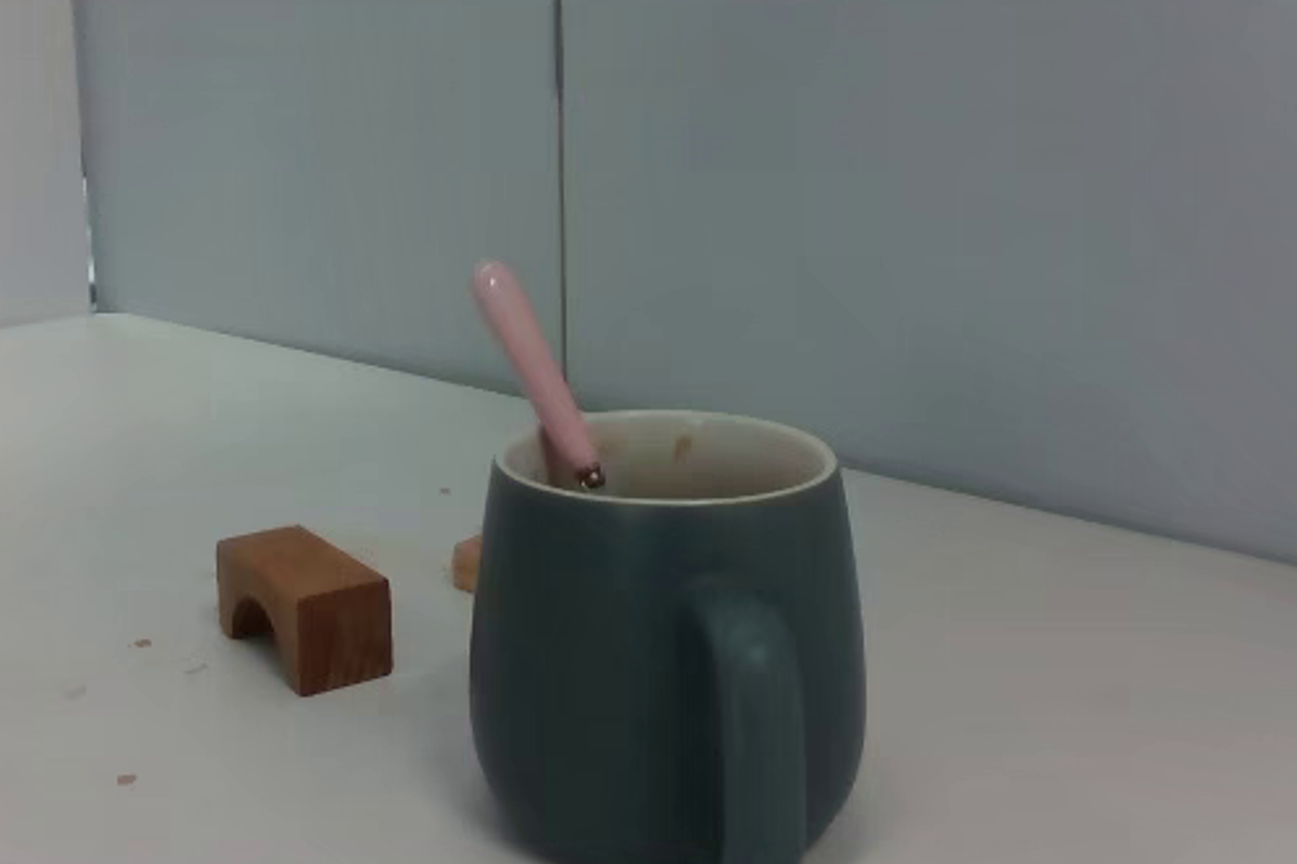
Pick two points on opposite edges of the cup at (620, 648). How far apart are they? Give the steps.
Physical size ≈ 8.8 cm
Edge pixels: (474, 642), (862, 660)
Size in the image = √((862 - 474)² + (660 - 642)²) = 388 px
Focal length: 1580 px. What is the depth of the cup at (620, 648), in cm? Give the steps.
Depth = focal length · physical size / size in the image = 1580 · 8.8 / 388 = 35.8 cm
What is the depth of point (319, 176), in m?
0.85
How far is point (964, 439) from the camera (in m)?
0.61
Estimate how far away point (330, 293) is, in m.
0.86
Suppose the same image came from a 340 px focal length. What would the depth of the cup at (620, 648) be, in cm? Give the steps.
Depth = focal length · physical size / size in the image = 340 · 8.8 / 388 = 7.7 cm
